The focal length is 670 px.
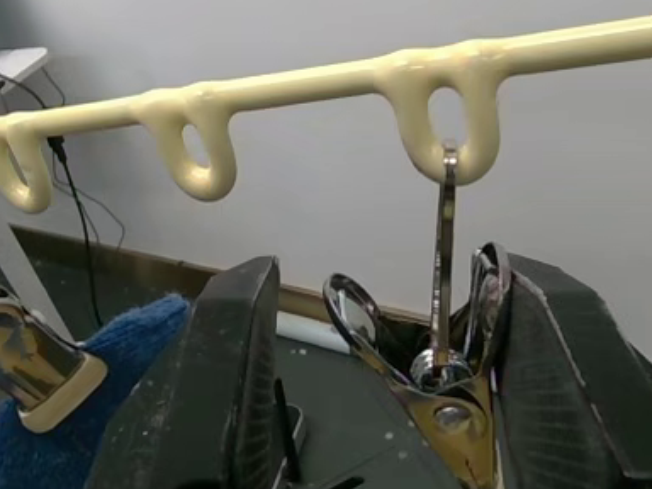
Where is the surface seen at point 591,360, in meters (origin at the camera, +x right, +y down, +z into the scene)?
(0.028, 0.012, 0.070)

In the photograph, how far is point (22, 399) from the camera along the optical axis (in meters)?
0.14

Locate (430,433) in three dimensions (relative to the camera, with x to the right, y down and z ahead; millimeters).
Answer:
(16, 28, 102)

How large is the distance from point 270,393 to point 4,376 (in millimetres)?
81

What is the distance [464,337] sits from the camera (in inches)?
3.99

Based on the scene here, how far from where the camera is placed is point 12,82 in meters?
0.92

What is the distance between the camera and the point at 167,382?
2.77 inches

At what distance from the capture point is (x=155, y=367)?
0.07 metres

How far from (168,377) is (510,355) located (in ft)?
0.15

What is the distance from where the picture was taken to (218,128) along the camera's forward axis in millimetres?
105

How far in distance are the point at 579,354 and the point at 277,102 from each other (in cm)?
5.6

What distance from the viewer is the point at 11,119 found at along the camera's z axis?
0.12 metres

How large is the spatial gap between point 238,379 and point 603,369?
0.04 metres

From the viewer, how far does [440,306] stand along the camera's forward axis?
0.335 ft

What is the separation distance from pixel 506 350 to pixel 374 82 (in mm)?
42

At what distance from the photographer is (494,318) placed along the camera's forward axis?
9.1 cm

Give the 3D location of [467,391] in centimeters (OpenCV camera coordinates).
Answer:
(2.1, 2.1, 9.8)
